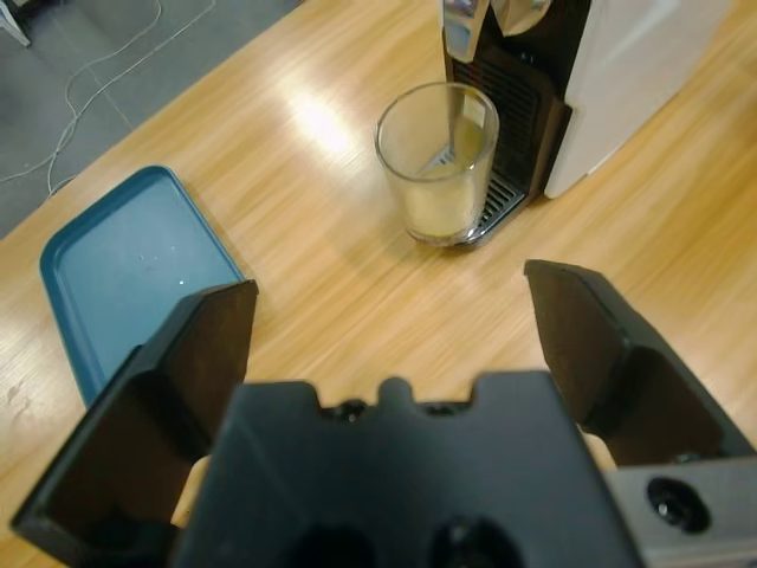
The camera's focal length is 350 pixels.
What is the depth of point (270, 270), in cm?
31.8
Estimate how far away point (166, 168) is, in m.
0.37
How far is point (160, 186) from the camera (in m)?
0.37
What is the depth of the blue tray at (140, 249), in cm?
32.7
